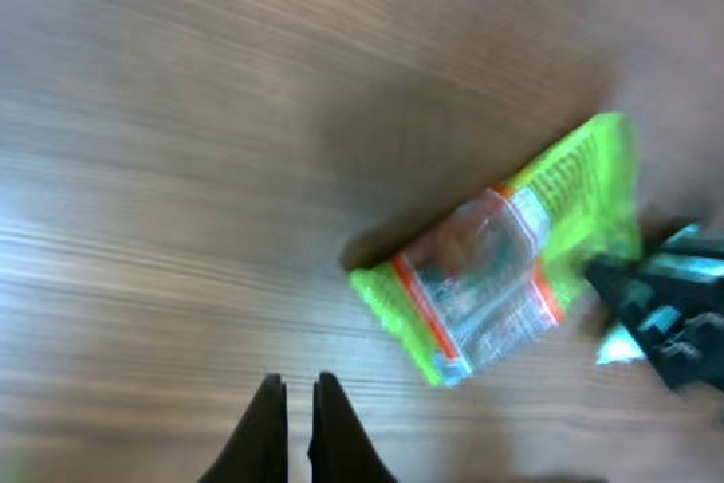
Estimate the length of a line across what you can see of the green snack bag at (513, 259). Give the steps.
True size: about 19.1 cm
Opposite edges: (394, 336), (634, 183)
Size in the image = sqrt((634 - 394)^2 + (336 - 183)^2) = 285 px
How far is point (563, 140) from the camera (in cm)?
25.0
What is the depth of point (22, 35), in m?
0.156
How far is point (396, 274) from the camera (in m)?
0.250
